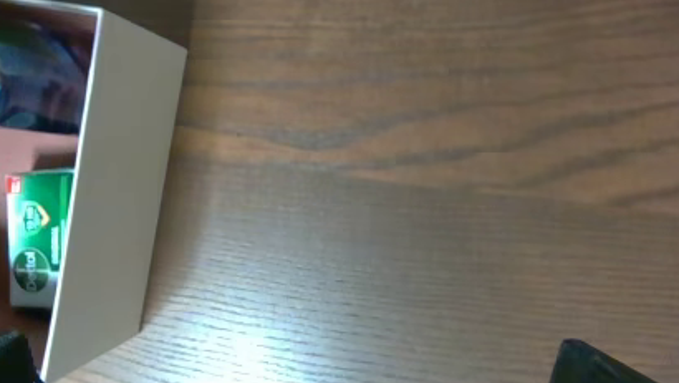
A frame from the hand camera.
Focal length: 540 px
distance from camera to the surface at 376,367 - 32 centimeters
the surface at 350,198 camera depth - 32 centimeters
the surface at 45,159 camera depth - 35 centimeters
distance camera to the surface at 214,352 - 33 centimeters
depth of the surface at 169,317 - 34 centimeters
